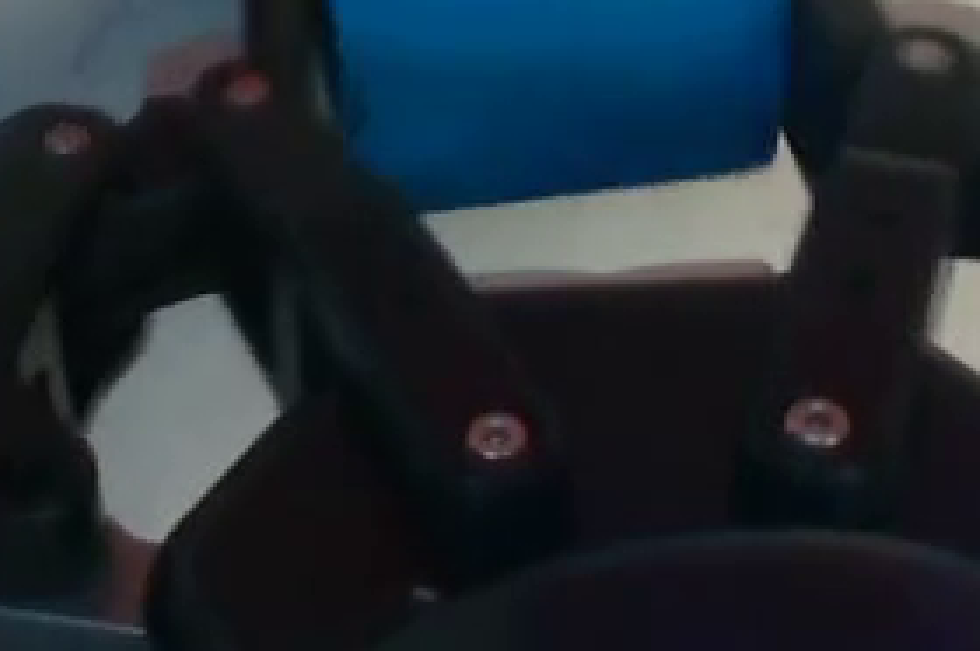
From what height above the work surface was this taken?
243 mm

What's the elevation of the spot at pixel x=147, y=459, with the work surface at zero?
0 mm

